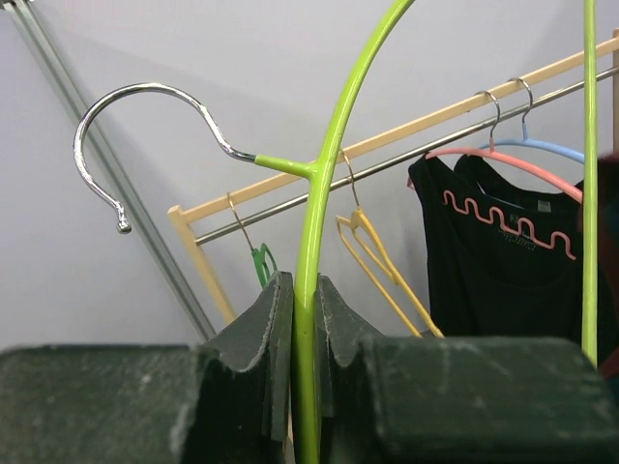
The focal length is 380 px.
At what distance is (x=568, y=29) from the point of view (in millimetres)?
736

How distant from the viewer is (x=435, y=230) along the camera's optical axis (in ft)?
2.178

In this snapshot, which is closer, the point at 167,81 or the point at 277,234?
the point at 167,81

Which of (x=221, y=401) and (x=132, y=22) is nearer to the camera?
(x=221, y=401)

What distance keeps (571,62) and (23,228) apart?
965mm

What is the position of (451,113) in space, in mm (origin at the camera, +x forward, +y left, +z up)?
(449, -167, 143)

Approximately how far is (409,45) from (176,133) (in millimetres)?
478

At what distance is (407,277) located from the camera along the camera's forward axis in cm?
91.1

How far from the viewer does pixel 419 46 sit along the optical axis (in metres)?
0.721

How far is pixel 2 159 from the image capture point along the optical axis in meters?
0.703

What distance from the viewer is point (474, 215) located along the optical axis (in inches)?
22.88

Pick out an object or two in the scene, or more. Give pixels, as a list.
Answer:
- lime-green hanger (316,175)

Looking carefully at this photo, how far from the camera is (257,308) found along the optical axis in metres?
0.103

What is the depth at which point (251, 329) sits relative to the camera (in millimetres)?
88

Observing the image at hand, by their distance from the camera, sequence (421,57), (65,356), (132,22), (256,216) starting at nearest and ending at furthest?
(65,356)
(256,216)
(132,22)
(421,57)

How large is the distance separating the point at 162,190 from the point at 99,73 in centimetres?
23.7

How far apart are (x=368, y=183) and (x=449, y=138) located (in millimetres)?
353

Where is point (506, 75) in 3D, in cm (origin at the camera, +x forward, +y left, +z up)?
(75.8, -39.5, 31.9)
